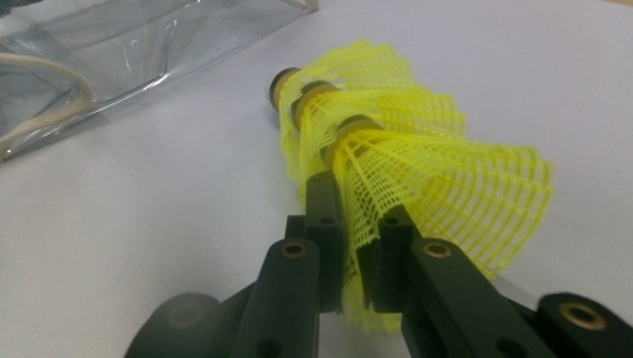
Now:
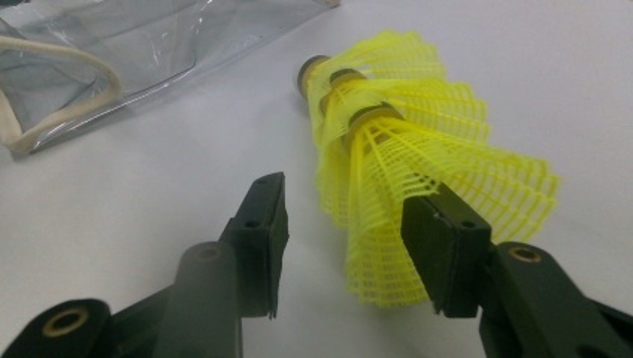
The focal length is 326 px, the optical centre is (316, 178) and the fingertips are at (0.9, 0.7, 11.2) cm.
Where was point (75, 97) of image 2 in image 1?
[50, 105]
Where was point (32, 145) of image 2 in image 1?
[5, 152]
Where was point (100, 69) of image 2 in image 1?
[72, 78]
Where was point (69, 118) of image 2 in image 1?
[42, 126]
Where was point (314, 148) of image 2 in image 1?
[281, 158]
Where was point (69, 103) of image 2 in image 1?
[43, 111]
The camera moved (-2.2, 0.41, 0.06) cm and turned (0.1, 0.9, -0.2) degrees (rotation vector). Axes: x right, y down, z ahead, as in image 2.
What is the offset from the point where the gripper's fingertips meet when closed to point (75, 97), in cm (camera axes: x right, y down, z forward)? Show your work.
Same point in image 1: (50, 105)
Lens distortion: small
With the camera's turn undone = (50, 105) rotated by (-0.1, -0.9, 0.2) degrees = (42, 104)
Disparity in x = 42 - 75 = -33 px
Pixels from centre = 42 - 316 = -274 px
Depth = (focal length × move right - pixels from centre × move ahead) / disparity = (326 × (-2.2) - (-274) × 0.06) / (-33) = (-717.2 - (-16.44)) / (-33) = -700.76 / (-33) = 21.2 cm
Right of the camera ≈ -15.9 cm
Down from the camera ≈ -5.3 cm
From the fingertips = (right, down, depth) - fingertips = (-15.9, -5.3, 21.2) - (0.9, 0.7, 11.2) = (-16.8, -6.0, 10.0) cm
If I closed now, would that point be between the fingertips? no
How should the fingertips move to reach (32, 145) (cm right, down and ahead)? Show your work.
Same point in image 1: (5, 152)
Lens distortion: small
With the camera's turn undone = (5, 152) rotated by (-0.1, -0.9, 0.2) degrees = (-5, 151)
Disparity in x = -5 - 32 = -37 px
Pixels from centre = -5 - 316 = -321 px
Depth = (focal length × move right - pixels from centre × move ahead) / disparity = (326 × (-2.2) - (-321) × 0.06) / (-37) = (-717.2 - (-19.26)) / (-37) = -697.94 / (-37) = 18.9 cm
Right of the camera ≈ -16.7 cm
Down from the camera ≈ -1.9 cm
From the fingertips = (right, down, depth) - fingertips = (-16.7, -1.9, 18.9) - (0.9, 0.7, 11.2) = (-17.6, -2.6, 7.7) cm
If I closed now, would that point be between the fingertips? no
